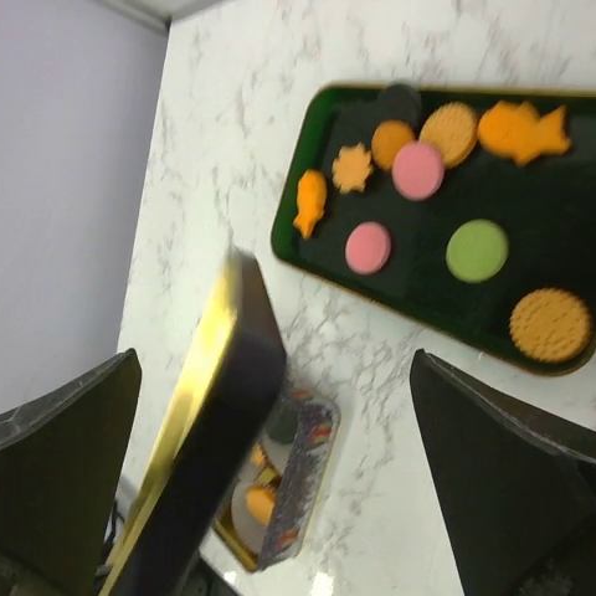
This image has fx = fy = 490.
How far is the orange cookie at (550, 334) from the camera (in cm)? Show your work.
Physical size: about 4.8 cm
Edges: (550, 288), (550, 361)
Size in the image = 361 - 288 = 73 px
Depth = focal length * physical size / size in the image = 490 * 4.8 / 73 = 32.2 cm
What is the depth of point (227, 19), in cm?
64.3
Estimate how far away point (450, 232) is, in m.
0.39
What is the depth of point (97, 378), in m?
0.12
